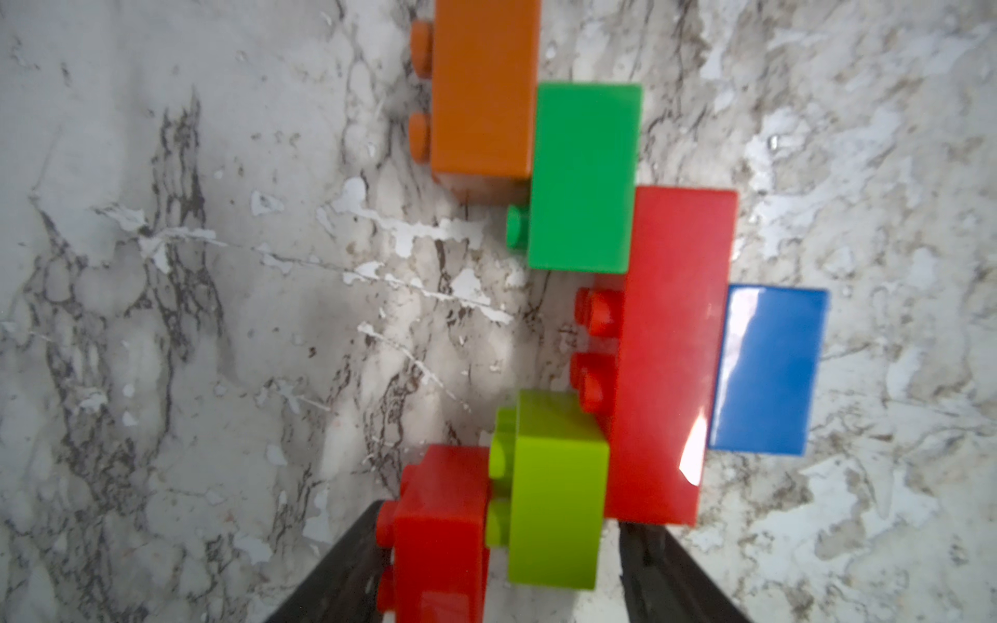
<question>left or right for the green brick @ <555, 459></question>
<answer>right</answer>
